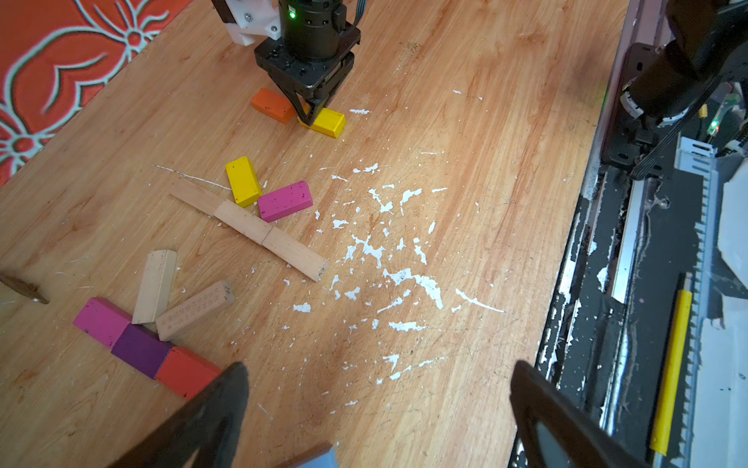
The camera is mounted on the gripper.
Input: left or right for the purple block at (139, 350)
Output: Left
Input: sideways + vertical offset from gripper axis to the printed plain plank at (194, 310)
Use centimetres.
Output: Left by 19.5 cm, then down by 11.1 cm
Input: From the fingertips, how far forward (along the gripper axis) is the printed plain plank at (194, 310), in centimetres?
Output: Around 14.6 cm
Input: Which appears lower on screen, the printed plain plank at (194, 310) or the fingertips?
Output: The fingertips
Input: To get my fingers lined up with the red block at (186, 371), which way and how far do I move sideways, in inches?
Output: Left by 7.4 in
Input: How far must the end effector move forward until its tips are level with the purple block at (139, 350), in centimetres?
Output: Around 12.1 cm
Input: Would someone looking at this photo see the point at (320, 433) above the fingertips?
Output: No
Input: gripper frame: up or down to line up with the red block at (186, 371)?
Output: Down
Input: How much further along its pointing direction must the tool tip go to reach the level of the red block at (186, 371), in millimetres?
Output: Around 106 mm
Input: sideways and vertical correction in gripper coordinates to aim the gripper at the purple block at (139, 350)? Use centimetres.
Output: Left by 24.3 cm, then down by 13.7 cm
